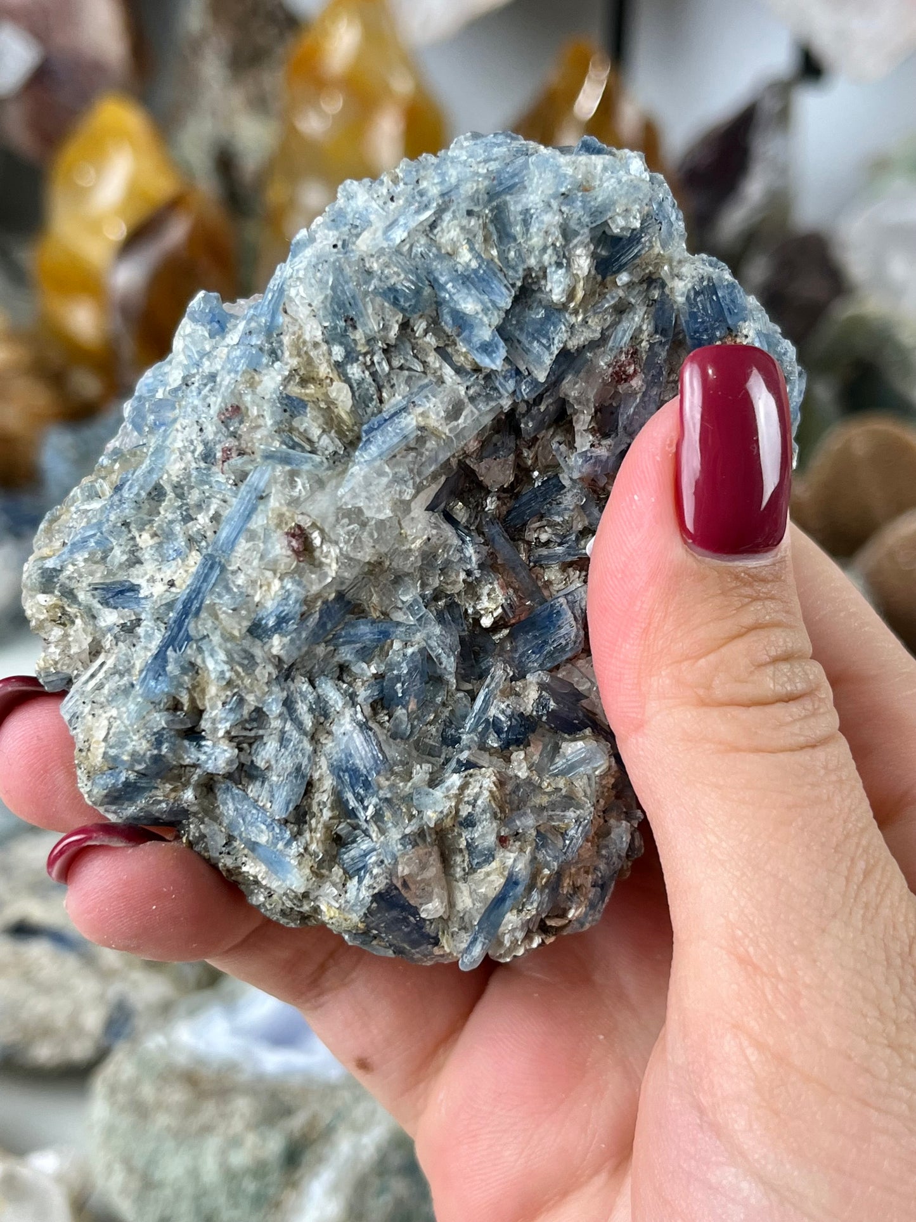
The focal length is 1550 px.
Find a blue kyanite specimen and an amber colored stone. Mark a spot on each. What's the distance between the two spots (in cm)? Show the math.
Blue kyanite specimen: at (386, 550), depth ~ 19.3 cm
Amber colored stone: at (105, 229), depth ~ 38.2 cm
Offset in the image plane ~ 11.6 cm
Depth offset = 38.2 - 19.3 = 18.9 cm
Total distance = sqrt(offset in the image plane**2 + depth offset**2) = sqrt(11.6**2 + 18.9**2) = 22.2 cm
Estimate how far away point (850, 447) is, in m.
0.320
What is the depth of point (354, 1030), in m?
0.224
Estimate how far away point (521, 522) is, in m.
0.201
